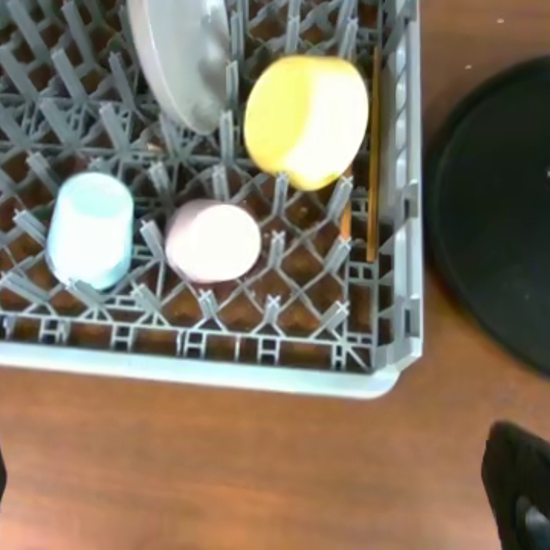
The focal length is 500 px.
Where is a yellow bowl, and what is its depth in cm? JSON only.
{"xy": [306, 116], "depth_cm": 38.4}
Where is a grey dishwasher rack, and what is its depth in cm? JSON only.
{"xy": [141, 359], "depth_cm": 42.6}
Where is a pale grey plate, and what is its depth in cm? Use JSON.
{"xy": [187, 54], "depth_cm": 41.5}
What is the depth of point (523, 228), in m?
0.491
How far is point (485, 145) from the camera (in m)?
0.514
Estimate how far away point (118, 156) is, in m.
0.494
